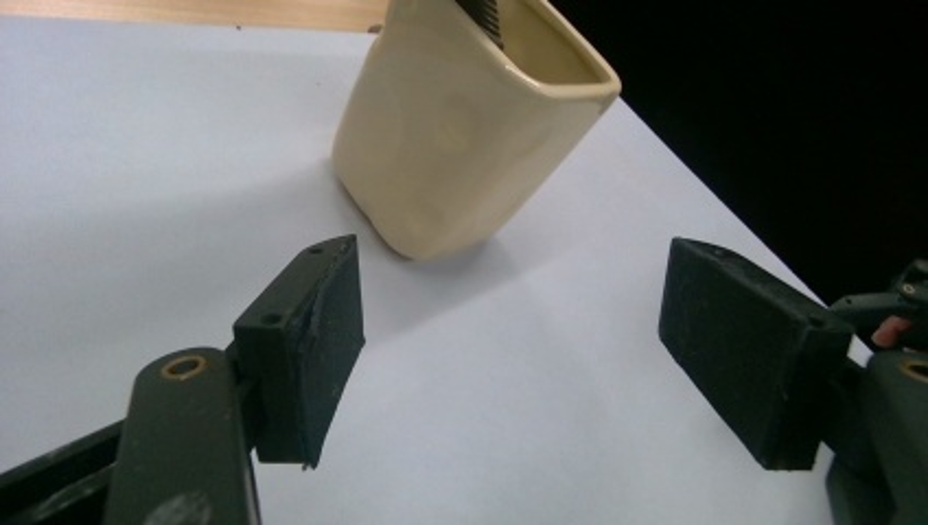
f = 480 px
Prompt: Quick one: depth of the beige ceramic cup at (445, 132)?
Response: About 184 mm

